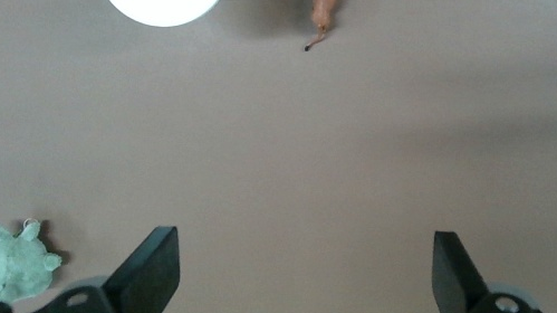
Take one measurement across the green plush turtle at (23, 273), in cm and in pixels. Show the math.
Physical size ~ 9.8 cm
Edge pixels: (14, 233), (30, 298)
Apparent size = sqrt((30 - 14)**2 + (298 - 233)**2) = 67 px
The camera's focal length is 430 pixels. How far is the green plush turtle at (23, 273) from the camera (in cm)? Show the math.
Distance = focal length * physical size / apparent size = 430 * 9.8 / 67 = 62.9 cm
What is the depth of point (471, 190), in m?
0.626
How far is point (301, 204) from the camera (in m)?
0.635
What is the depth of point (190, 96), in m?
0.618
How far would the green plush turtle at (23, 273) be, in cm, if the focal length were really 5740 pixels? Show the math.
Distance = focal length * physical size / apparent size = 5740 * 9.8 / 67 = 839.6 cm
